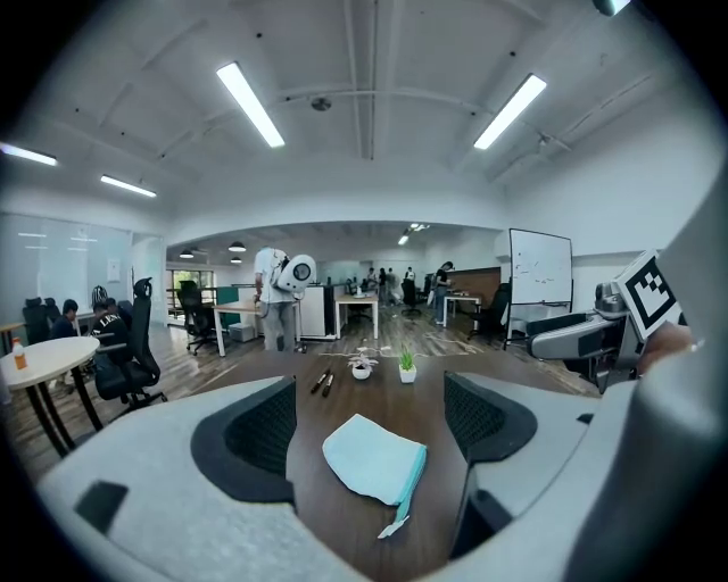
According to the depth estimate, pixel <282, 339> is 5.8 feet from the camera.
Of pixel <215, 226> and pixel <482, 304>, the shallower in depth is pixel <215, 226>.
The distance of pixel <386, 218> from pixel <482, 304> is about 10.4 feet.
